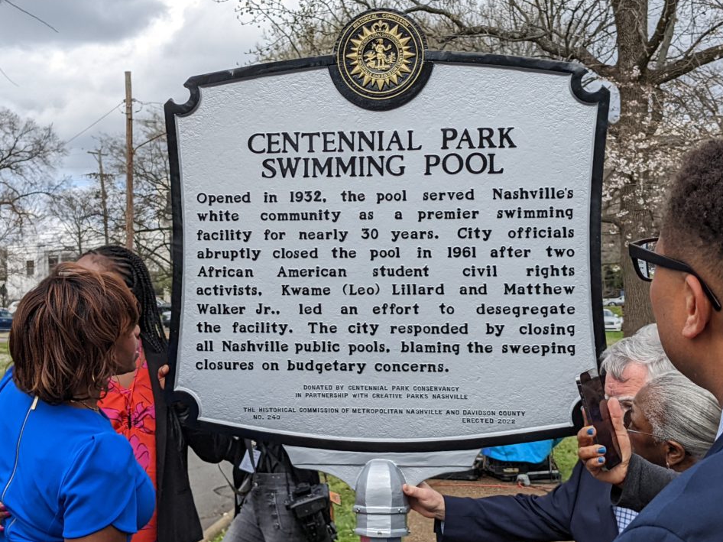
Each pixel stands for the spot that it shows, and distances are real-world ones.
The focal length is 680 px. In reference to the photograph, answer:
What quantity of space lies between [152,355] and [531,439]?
1.56m

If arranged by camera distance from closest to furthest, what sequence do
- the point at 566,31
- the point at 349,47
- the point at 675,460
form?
1. the point at 675,460
2. the point at 349,47
3. the point at 566,31

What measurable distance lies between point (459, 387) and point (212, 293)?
976 millimetres

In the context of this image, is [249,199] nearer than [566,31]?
Yes

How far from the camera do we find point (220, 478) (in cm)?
849

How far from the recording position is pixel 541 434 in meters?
2.32

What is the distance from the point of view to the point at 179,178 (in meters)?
2.56

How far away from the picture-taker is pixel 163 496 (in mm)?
2695

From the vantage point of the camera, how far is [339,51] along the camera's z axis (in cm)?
241

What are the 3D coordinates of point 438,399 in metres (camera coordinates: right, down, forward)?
(0.27, 0.45, 2.39)

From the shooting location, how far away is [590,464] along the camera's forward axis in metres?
1.95

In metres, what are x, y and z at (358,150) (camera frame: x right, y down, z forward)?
(-0.01, -0.43, 2.44)

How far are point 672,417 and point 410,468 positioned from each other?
2.94ft

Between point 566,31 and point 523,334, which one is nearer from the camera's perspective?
point 523,334

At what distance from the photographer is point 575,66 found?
230cm

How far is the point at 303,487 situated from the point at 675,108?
10.6 meters

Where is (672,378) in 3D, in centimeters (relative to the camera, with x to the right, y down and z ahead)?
(97, 34, 210)

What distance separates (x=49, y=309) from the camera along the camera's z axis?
186 cm

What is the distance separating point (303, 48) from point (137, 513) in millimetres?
11386

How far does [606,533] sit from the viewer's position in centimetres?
217

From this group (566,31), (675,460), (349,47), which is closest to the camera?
(675,460)

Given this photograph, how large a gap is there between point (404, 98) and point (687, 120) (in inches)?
412

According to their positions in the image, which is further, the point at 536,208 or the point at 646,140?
the point at 646,140
